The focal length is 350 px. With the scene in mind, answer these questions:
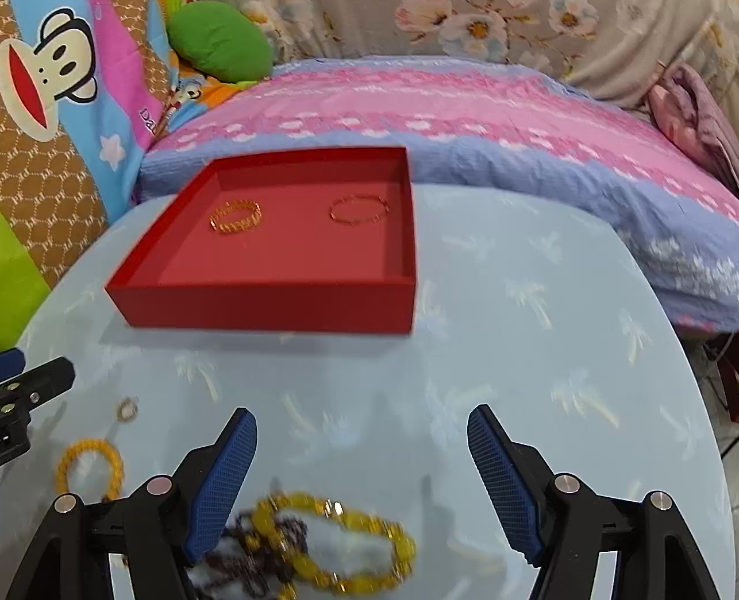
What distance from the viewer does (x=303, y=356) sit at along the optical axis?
0.770 ft

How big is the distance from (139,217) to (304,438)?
1.311ft

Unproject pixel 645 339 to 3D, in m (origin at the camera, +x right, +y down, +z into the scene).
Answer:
(0.232, 0.028, 0.232)

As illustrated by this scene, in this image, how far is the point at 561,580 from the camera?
0.042 meters

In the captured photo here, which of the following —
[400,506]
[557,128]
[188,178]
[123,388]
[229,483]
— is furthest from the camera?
[557,128]

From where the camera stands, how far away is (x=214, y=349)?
0.788 ft

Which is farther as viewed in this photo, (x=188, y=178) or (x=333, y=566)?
(x=188, y=178)

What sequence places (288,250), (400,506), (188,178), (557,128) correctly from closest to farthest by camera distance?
(400,506) < (288,250) < (188,178) < (557,128)

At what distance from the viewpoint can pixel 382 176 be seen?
404 mm

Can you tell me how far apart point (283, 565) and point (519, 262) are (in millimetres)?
292

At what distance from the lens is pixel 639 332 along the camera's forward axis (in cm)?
23.7

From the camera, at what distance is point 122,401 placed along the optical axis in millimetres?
207

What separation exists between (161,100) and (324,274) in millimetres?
562

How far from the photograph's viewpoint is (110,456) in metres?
0.174

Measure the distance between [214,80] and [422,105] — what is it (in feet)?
1.805

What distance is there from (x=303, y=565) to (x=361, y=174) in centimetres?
38.7

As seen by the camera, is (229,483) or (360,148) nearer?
(229,483)

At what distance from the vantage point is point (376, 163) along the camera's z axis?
0.394m

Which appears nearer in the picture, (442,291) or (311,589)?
(311,589)

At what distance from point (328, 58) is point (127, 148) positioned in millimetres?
827

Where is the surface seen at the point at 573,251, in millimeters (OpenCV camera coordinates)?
(204, -51, 313)

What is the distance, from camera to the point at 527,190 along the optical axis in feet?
1.367

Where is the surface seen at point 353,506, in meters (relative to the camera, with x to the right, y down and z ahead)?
(-0.008, 0.107, 0.164)
